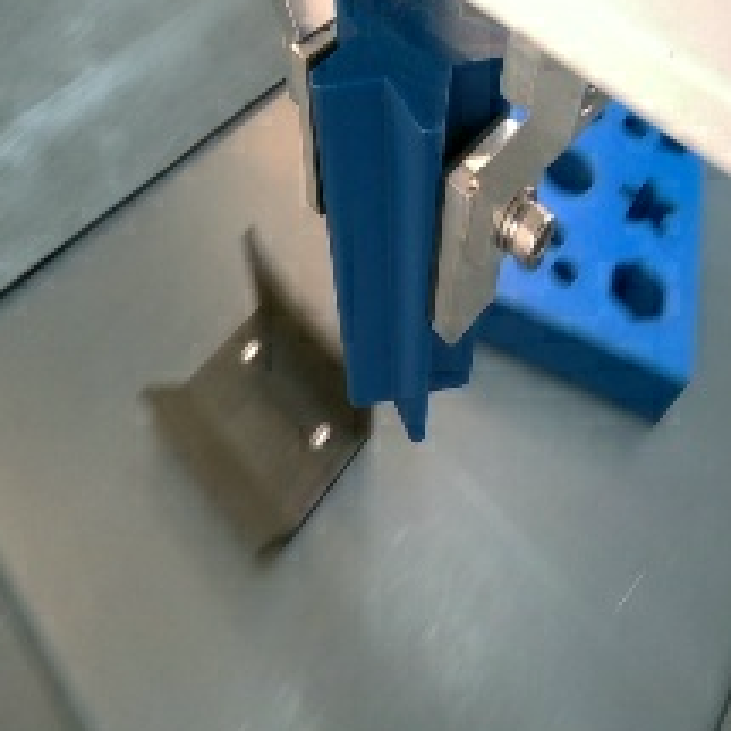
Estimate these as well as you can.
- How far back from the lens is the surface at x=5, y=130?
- 0.417 meters
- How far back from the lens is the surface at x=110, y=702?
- 0.318 meters
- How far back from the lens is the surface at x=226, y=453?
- 0.365 meters
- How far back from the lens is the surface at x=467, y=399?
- 0.402 meters
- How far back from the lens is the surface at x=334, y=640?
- 0.335 meters
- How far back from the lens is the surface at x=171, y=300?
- 0.430 meters
